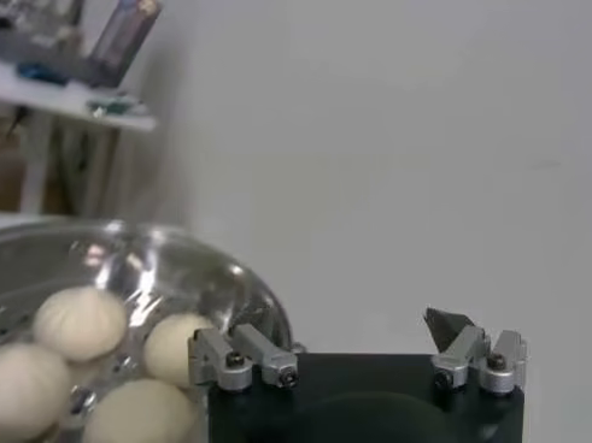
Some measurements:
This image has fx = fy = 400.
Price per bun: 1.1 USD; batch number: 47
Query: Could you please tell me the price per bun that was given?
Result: 1.1 USD
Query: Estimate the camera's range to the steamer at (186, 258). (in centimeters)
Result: 49
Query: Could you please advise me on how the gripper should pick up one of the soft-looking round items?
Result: Close the fingers gently around its sides, using only light force so it isn't squashed.
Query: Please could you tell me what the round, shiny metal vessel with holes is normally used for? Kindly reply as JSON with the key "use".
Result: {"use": "steaming food"}
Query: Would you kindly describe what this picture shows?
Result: A robot gripper is in front of a pale surface, beside a shiny metal steamer holding several pale rounded buns, with a blurry white table in the background.
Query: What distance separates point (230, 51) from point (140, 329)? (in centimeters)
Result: 72
